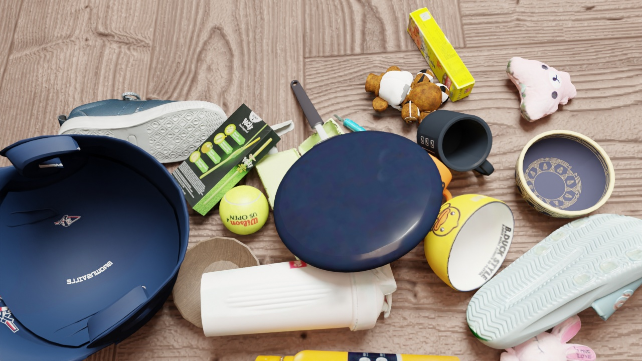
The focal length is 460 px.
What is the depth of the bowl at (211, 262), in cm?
59.8
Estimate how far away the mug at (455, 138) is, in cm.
60.6
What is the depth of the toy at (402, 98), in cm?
65.8
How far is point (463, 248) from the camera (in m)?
0.529
